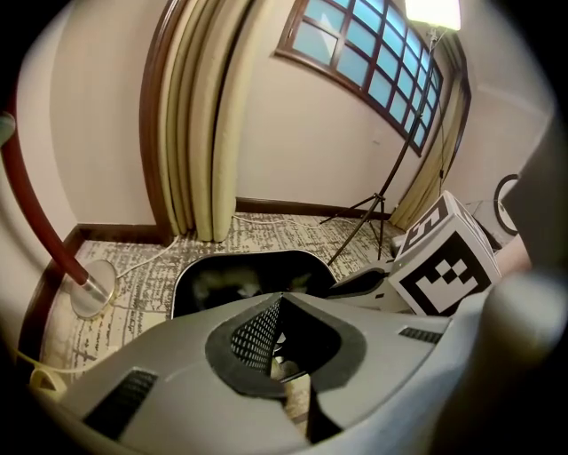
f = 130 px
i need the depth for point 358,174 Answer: Roughly 95.9 cm.
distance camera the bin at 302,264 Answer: I'd say 29.6 cm.
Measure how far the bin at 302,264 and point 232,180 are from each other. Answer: approx 47.7 cm
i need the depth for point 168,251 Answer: Approximately 49.8 cm.
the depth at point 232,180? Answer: Depth: 57.0 cm.
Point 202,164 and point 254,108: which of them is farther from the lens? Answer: That's point 254,108.
